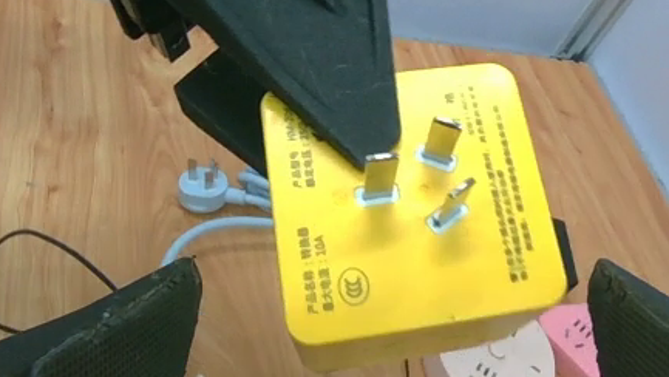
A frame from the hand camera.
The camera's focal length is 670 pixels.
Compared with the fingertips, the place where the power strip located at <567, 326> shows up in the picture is lower.
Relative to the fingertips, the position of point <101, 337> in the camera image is lower.
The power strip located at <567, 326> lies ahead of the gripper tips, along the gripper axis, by 18.2 centimetres.
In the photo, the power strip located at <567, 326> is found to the right of the gripper.
